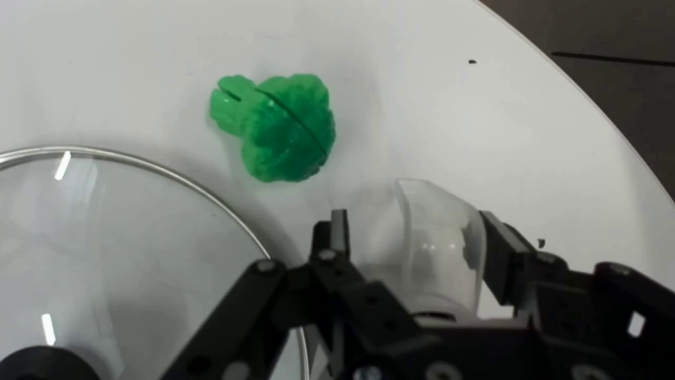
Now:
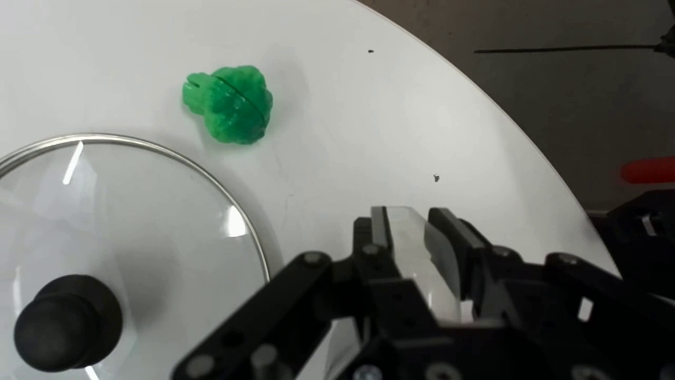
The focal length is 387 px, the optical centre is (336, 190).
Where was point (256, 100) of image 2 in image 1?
[317, 129]
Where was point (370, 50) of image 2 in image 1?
[471, 61]
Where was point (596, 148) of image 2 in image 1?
hidden
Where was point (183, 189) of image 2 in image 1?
[200, 229]
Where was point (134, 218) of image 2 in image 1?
[133, 262]
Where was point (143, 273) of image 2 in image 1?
[141, 334]
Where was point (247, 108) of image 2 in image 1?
[305, 142]
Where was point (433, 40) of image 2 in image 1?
hidden
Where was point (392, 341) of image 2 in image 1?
on the gripper
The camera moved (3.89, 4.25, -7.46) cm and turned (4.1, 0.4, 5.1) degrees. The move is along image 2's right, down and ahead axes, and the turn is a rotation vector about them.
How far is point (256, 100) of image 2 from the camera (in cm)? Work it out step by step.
In image 1: (317, 129)
Lens distortion: small
Corrected for the turn = (317, 129) rotated by (-4.1, -0.4, -5.1) degrees = (310, 159)
Shift in y = 159 − 100 = 59 px
Pixels from centre = 159 − 190 = -31 px
Depth = (focal length × move down − pixels from centre × move ahead) ÷ shift = (387 × 4.25 − (-31) × (-7.46)) ÷ 59 = (1644.75 − 231.26) ÷ 59 = 1413.49 ÷ 59 = 24.0 cm
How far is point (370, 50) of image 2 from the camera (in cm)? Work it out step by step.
In image 1: (471, 61)
Lens distortion: small
Corrected for the turn = (471, 61) rotated by (-4.1, -0.4, -5.1) degrees = (455, 80)
Shift in x = 455 − 370 = 85 px
Pixels from centre = 455 − 336 = 119 px
Depth = (focal length × move right − pixels from centre × move ahead) ÷ shift = (387 × 3.89 − 119 × (-7.46)) ÷ 85 = (1505.43 − (-887.74)) ÷ 85 = 2393.17 ÷ 85 = 28.2 cm
